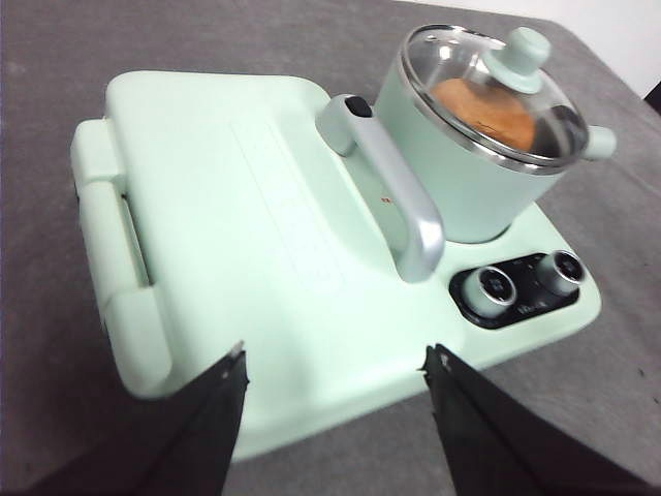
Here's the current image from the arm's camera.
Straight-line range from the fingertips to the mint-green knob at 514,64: 28.3 cm.
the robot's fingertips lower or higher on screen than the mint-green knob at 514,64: Lower.
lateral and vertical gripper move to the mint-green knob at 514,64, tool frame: Right: 12.1 cm; up: 7.6 cm.
